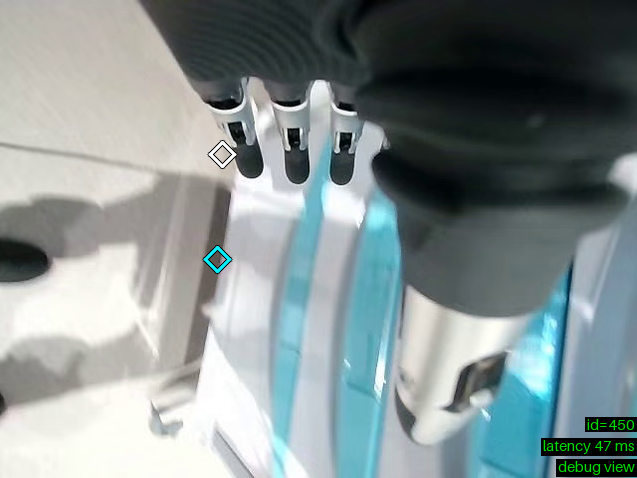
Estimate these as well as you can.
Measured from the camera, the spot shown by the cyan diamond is 70.9 cm away.
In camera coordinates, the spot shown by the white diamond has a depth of 69.1 cm.
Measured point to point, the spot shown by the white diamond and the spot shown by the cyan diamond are 23.5 cm apart.
